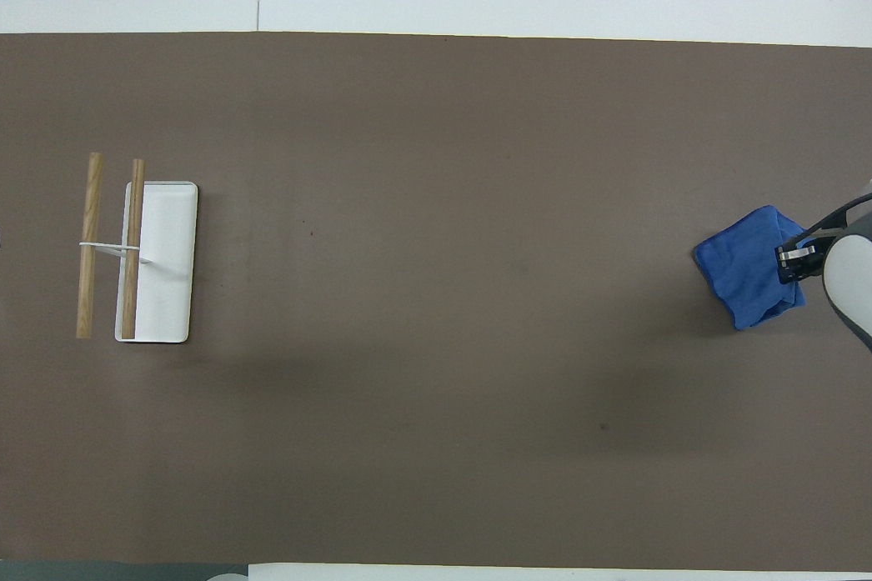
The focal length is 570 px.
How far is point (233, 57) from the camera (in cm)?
88.2
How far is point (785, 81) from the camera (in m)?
0.882
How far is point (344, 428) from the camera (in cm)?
83.9
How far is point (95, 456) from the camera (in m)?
0.819
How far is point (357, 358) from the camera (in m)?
0.846
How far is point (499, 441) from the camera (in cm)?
83.8
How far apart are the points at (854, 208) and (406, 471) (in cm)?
65.0
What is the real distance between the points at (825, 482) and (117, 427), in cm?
102.8
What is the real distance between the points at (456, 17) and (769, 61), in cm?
49.1
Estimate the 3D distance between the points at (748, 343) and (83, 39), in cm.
112.0
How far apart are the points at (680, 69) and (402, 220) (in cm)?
48.9
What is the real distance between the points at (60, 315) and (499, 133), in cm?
70.8
